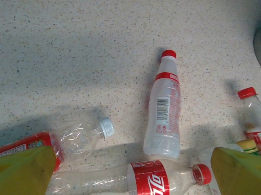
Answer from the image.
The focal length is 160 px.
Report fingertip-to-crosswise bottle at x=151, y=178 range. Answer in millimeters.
141mm
